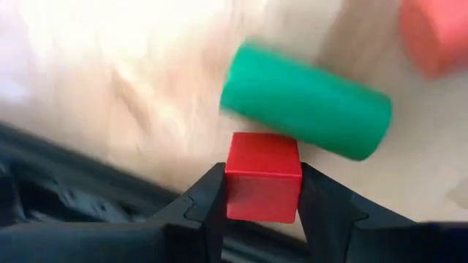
Operator: Turn the image upside down: which of the small red cube at x=264, y=185 or the red block at x=435, y=33 would now appear higher?
Robot: The small red cube.
Operator: If a pointer moved straight across the picture from left to right, would it pass the red block at x=435, y=33 before the green cylinder at x=307, y=109?
Robot: No.
Operator: Which side edge of the image does the small red cube at x=264, y=185 manage to be nearer to than the red block at x=435, y=33, right or left?
Robot: Left.
Operator: If each object's y is its pixel distance from the top edge of the image, which is nearer zero, the small red cube at x=264, y=185 or the red block at x=435, y=33?
Robot: The red block.
Operator: For a narrow frame that holds only half the photo, right or left, which half should go in so the green cylinder at x=307, y=109 is included?
Robot: Right.
